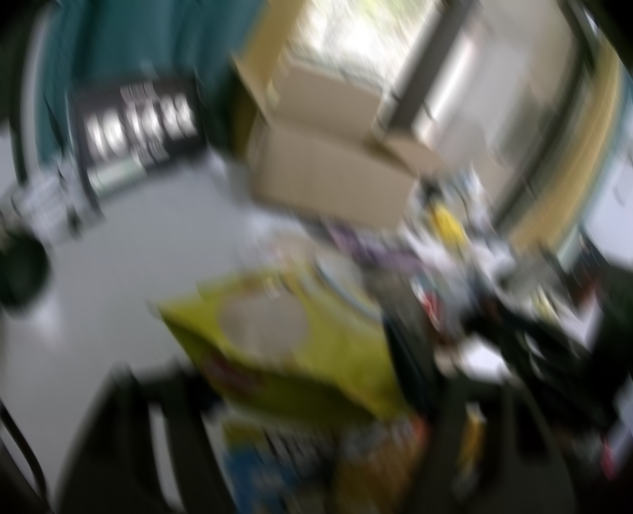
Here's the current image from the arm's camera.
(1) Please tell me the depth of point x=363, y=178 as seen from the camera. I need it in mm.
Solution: 343 millimeters
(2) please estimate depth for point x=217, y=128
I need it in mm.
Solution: 400 millimeters
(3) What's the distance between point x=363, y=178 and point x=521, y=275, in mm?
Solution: 447 millimeters
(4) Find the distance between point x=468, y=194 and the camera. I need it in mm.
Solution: 527 millimeters
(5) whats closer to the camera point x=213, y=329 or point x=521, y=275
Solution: point x=213, y=329
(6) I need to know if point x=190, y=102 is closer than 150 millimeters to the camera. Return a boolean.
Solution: false
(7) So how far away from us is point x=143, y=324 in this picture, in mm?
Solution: 168 millimeters
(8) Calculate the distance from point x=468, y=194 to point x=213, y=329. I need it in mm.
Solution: 657 millimeters
